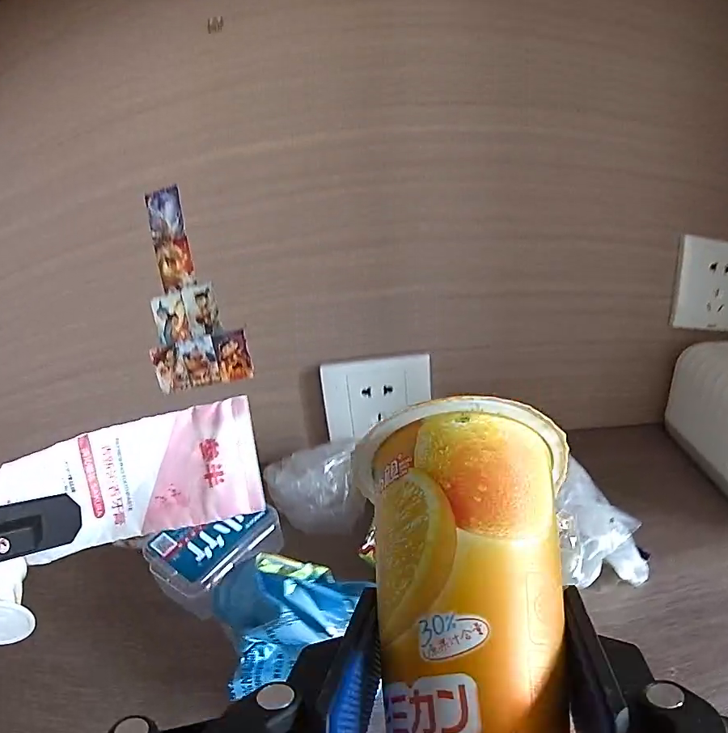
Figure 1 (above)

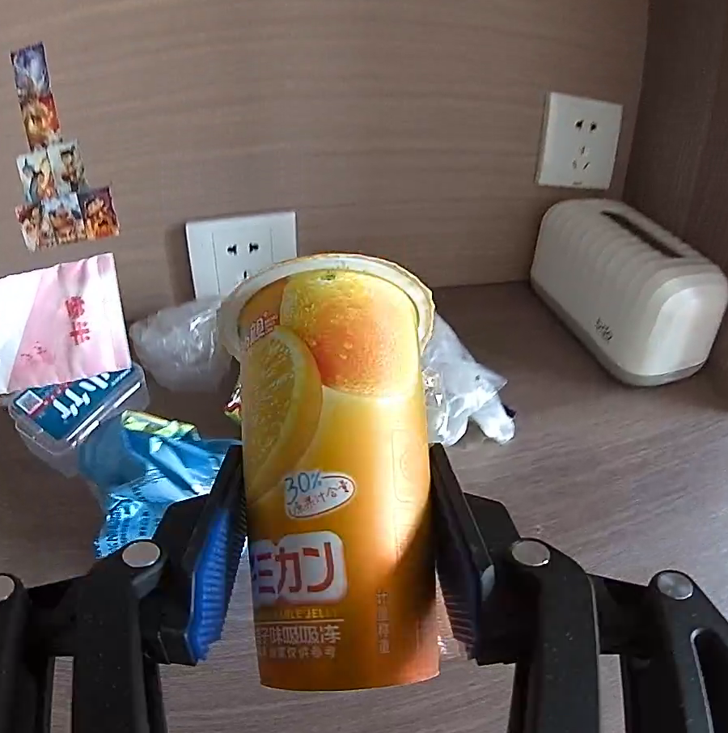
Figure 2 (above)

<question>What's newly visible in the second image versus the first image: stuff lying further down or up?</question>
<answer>down</answer>
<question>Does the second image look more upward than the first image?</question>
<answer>no</answer>
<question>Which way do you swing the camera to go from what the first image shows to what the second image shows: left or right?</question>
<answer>right</answer>
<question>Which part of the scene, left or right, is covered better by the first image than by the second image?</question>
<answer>left</answer>
